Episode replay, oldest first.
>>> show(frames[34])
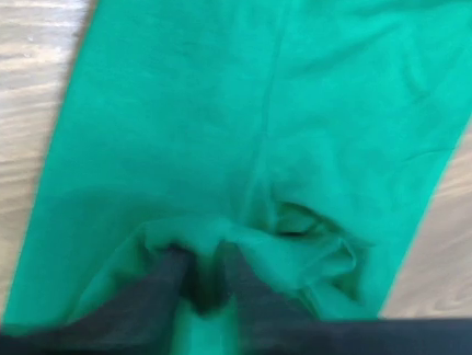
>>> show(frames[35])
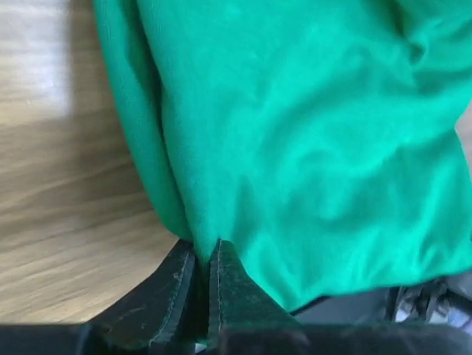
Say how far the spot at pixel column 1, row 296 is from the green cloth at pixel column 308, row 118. 15.1 centimeters
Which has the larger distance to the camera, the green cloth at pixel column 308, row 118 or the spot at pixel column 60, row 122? the green cloth at pixel column 308, row 118
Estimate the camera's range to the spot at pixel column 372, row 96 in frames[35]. 22.5 centimeters
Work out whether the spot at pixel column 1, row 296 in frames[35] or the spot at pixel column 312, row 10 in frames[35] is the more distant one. the spot at pixel column 312, row 10 in frames[35]
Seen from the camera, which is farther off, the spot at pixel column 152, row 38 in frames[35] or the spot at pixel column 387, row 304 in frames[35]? the spot at pixel column 387, row 304 in frames[35]
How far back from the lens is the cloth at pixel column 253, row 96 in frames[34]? 21.4 centimeters
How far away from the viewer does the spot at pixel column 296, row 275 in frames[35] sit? 19.1 centimeters
